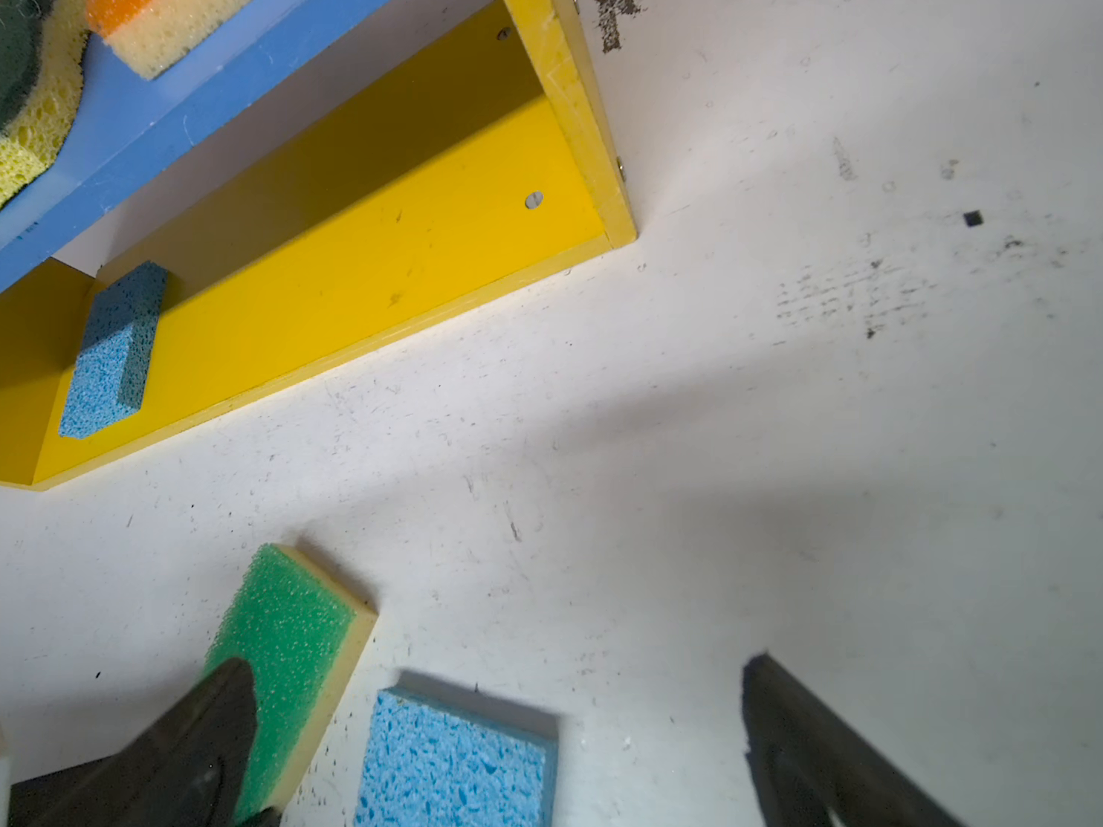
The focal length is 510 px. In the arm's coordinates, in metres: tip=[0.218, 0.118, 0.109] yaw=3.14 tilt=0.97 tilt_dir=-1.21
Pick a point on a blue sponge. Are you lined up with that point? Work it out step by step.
Blue sponge: pixel (458, 776)
Going straight down, the gripper lands at: (629, 654)
Error right in the picture ≈ -0.062 m
Error up in the picture ≈ -0.036 m
Picture right, in the arm's axes = (cos(yaw), sin(yaw)) = (cos(3.14), sin(3.14)) = (-1.000, 0.002)
Picture up, in the arm's axes = (-sin(yaw), cos(yaw)) = (-0.002, -1.000)
Move = error right * picture right + error up * picture up = -0.062 * (-1.000, 0.002) + (-0.036) * (-0.002, -1.000) = (0.062, 0.036) m
Target = tip + move = (0.218, 0.118) + (0.062, 0.036) = (0.280, 0.154) m
Distance to move = sqrt(0.062^2 + 0.036^2) = 0.072 m
Lined up (within 0.02 m)? 0.072 >= 0.02, so no
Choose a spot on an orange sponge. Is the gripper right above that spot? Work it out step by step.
Orange sponge: pixel (161, 1)
Going straight down, the gripper lands at: (629, 654)
Error right in the picture ≈ -0.081 m
Error up in the picture ≈ 0.170 m
Picture right, in the arm's axes = (cos(yaw), sin(yaw)) = (cos(3.14), sin(3.14)) = (-1.000, 0.002)
Picture up, in the arm's axes = (-sin(yaw), cos(yaw)) = (-0.002, -1.000)
Move = error right * picture right + error up * picture up = -0.081 * (-1.000, 0.002) + 0.170 * (-0.002, -1.000) = (0.081, -0.170) m
Target = tip + move = (0.218, 0.118) + (0.081, -0.170) = (0.299, -0.052) m
Distance to move = sqrt(0.081^2 + (-0.170)^2) = 0.188 m
Lined up (within 0.02 m)? 0.188 >= 0.02, so no
